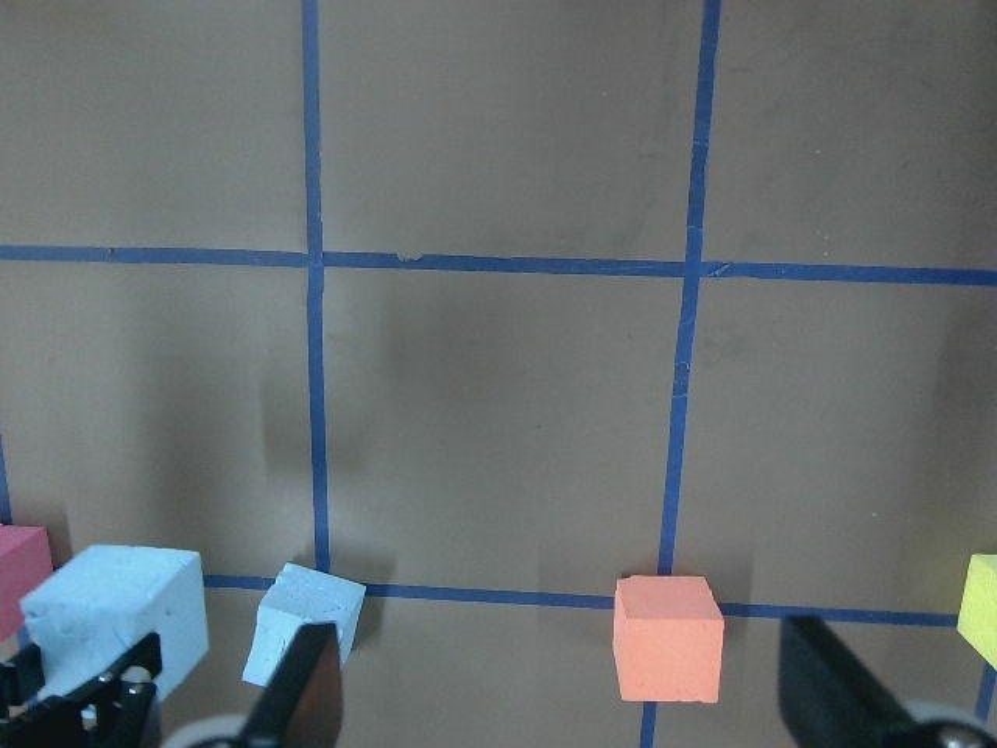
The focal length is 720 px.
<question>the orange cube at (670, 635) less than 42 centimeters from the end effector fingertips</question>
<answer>yes</answer>
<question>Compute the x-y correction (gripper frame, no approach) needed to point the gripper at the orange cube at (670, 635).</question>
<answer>9.5 centimeters to the right, 14.2 centimeters down</answer>
